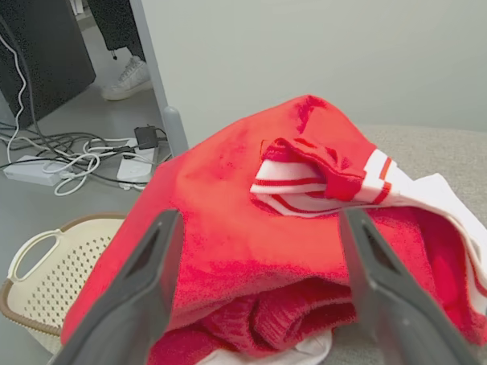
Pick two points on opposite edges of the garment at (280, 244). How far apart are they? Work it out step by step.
True size ≈ 14.5 cm
Edge pixels: (238, 121), (320, 361)
Apparent size = sqrt((320 - 238)^2 + (361 - 121)^2) = 254 px
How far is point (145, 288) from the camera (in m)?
0.08
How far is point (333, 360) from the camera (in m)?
0.20
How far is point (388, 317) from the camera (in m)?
0.07
